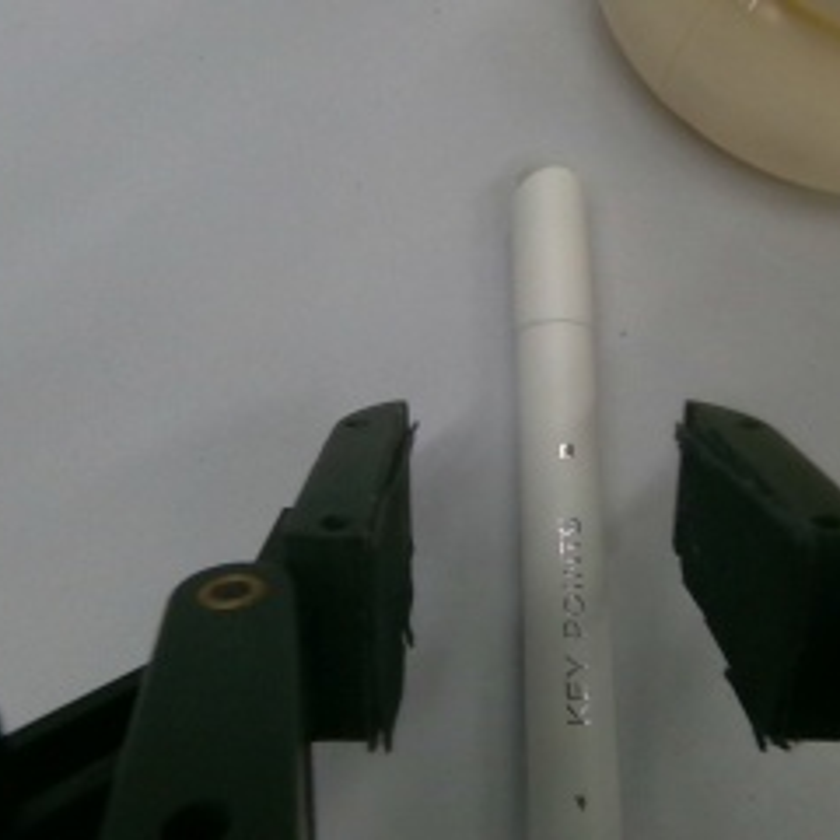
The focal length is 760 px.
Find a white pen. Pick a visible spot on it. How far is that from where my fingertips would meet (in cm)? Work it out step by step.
Where the fingertips would meet: at (531, 470), depth: about 11.4 cm
White pen: at (565, 621), depth: about 10.7 cm
Ahead = object depth - fingertip depth = 10.7 - 11.4 = -0.7 cm
Right of the fingertips: about 0.4 cm
Down from the fingertips: about 2.1 cm
Total distance = sqrt(ahead^2 + right^2 + down^2) = sqrt((-0.7)^2 + 0.4^2 + 2.1^2) = 2.2 cm
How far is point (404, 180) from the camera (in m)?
0.135
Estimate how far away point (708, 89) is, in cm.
11.6
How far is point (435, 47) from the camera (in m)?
0.141
